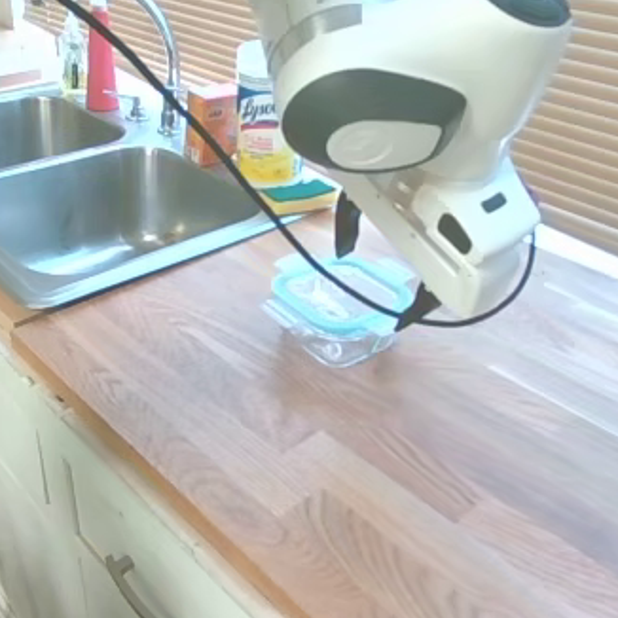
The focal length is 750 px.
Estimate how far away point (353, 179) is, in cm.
63.9
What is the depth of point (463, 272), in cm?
57.0
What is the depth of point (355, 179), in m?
0.64
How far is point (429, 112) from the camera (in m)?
0.43
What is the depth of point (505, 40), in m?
0.42
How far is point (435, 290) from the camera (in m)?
0.62
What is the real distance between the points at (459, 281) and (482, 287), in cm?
3.1
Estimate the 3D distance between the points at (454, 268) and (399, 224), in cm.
6.1
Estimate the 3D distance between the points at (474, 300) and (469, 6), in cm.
22.6
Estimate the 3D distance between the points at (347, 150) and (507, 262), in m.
0.17
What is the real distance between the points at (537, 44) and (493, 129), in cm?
6.3
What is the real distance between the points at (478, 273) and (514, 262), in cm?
3.0
